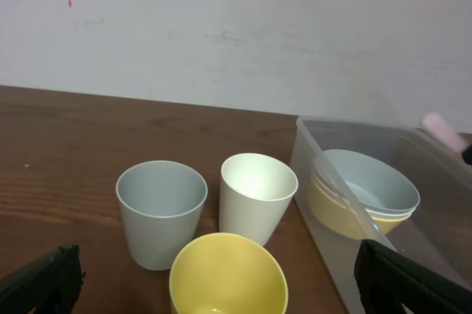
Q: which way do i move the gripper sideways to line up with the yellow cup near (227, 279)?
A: Right.
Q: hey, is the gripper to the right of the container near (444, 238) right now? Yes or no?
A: No.
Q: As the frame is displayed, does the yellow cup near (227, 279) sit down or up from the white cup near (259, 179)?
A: Down.
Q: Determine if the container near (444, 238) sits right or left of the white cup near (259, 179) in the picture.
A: Right.
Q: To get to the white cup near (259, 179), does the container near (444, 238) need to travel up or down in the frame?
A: Up.
